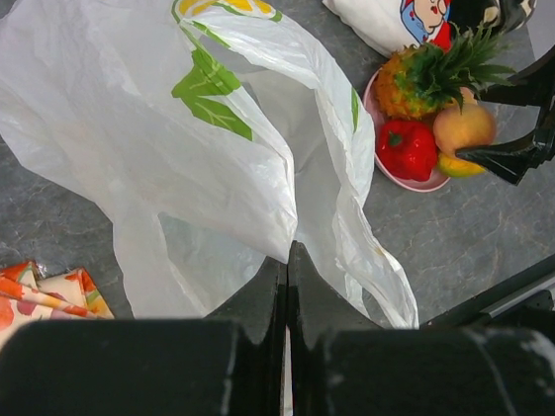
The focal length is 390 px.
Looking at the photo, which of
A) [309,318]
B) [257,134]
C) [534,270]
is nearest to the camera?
[309,318]

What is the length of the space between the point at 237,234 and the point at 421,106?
423 mm

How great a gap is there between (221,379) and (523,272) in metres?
0.812

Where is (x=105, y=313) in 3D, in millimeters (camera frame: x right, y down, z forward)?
(-164, 101, 375)

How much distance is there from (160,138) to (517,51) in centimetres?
86.1

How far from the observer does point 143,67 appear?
16.3 cm

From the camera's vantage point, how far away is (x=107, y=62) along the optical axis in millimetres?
171

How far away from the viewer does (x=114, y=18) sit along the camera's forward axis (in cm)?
17.8

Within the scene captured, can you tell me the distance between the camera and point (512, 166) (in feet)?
1.430

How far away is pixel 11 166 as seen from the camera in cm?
36.2

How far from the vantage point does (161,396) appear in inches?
1.21

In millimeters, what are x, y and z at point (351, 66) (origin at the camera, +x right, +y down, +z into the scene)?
(108, -206, 556)

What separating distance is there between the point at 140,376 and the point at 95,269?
0.392 m

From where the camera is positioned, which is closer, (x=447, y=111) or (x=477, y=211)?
(x=447, y=111)

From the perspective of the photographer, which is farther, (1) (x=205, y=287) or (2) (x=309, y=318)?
(1) (x=205, y=287)

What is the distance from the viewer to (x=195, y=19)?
16.0 centimetres

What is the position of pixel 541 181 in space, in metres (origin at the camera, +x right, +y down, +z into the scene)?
(0.529, -0.054, 0.750)

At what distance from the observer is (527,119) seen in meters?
0.752

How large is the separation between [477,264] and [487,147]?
270mm

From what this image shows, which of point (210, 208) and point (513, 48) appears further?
point (513, 48)

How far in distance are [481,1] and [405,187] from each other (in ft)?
1.169

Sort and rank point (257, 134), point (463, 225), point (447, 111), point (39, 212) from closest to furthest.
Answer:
point (257, 134) → point (39, 212) → point (447, 111) → point (463, 225)

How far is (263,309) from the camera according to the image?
0.086 metres
